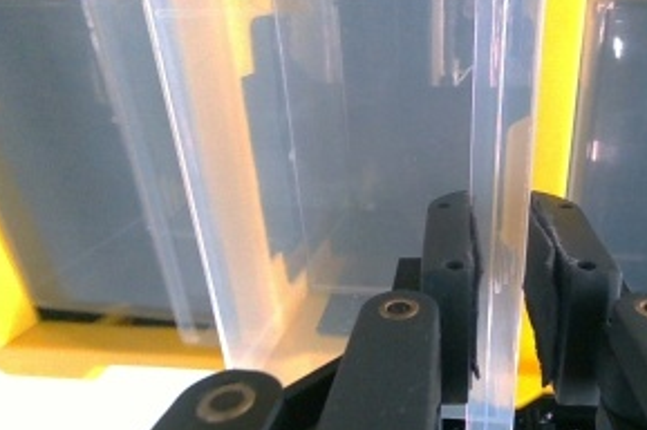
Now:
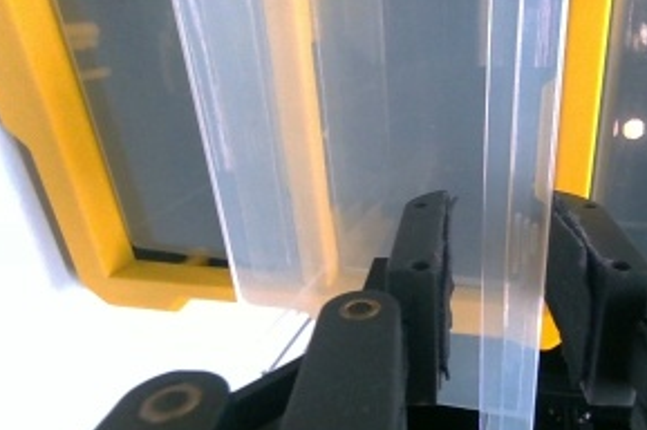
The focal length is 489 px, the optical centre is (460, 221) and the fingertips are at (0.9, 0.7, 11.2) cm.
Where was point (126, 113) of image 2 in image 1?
[21, 151]
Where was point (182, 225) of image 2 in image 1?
[94, 278]
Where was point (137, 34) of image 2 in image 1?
[35, 58]
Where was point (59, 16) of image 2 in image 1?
out of view
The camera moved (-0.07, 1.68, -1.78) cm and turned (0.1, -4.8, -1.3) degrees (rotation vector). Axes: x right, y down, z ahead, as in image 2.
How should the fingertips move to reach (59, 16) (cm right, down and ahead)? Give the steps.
In image 1: out of view, so can't triangulate
Depth by eye: about 16.9 cm
Right of the camera: about -14.0 cm
Down from the camera: about -7.2 cm
From the fingertips = (right, down, depth) - fingertips = (-14.0, -7.2, 16.9) - (0.9, 0.7, 11.2) = (-14.9, -7.9, 5.7) cm
Is that point where the fingertips would close? no
